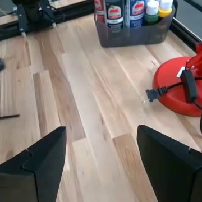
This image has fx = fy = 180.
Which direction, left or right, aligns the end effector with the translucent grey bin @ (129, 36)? right
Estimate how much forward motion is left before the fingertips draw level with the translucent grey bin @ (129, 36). around 40.7 centimeters
